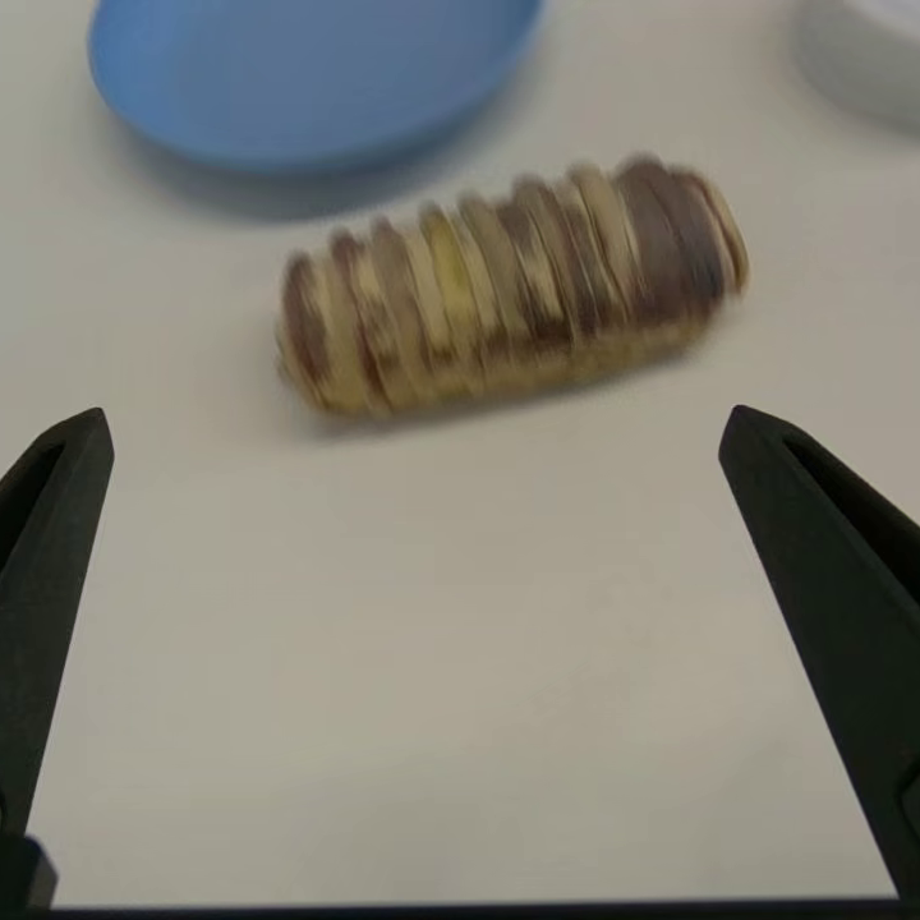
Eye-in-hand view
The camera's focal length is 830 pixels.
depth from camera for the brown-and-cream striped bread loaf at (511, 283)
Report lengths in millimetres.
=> Roughly 249 mm from the viewpoint.
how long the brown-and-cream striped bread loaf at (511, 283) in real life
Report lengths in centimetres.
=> close to 14.8 cm
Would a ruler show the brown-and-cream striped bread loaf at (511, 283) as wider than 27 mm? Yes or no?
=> yes
